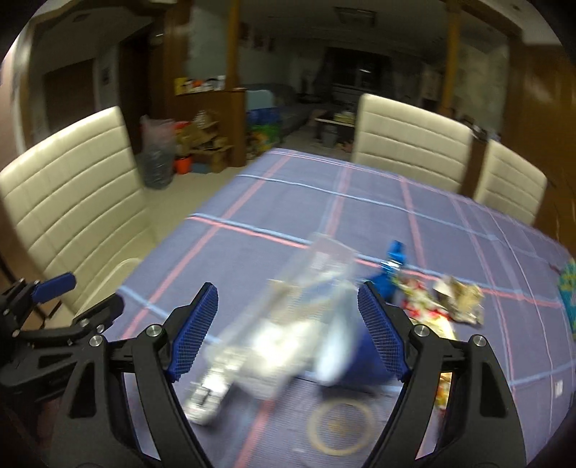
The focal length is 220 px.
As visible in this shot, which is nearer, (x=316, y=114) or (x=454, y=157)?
(x=454, y=157)

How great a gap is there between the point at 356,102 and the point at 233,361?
241.94 inches

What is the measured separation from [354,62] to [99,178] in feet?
19.96

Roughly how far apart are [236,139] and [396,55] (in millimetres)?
4836

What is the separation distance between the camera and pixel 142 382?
0.05m

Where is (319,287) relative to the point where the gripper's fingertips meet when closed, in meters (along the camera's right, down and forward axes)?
(0.031, 0.021, 0.089)

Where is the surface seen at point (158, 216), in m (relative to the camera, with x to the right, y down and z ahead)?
(-1.069, -0.125, 1.627)

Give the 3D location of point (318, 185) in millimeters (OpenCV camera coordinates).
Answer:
(64, -95, 449)

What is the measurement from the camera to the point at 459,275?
26.6cm

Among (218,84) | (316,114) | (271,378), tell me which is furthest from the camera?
(316,114)

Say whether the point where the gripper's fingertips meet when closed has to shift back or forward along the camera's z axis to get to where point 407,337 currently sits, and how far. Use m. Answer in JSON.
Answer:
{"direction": "back", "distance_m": 0.059}

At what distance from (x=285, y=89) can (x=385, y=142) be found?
497.5 cm

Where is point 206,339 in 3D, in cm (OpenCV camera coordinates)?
(-7.9, 10.6, 18.9)

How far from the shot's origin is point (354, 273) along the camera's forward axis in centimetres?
26.9

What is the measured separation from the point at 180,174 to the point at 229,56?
54.81 inches

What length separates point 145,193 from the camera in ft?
6.27

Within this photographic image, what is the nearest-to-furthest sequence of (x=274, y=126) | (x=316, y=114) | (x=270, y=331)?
(x=270, y=331) → (x=274, y=126) → (x=316, y=114)

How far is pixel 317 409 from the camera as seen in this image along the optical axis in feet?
0.47

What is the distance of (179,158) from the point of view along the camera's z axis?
2149 mm

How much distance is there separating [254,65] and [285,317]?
4500 millimetres

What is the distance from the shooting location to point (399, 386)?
154 mm

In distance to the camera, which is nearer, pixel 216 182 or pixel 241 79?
pixel 216 182

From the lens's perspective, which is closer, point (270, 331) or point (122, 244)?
point (270, 331)

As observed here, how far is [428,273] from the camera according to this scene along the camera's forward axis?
0.886ft

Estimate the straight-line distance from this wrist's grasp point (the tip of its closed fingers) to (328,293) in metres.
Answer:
0.10

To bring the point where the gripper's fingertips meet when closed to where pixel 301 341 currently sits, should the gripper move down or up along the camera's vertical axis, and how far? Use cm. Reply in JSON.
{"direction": "down", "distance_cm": 5.9}

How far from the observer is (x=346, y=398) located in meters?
0.15
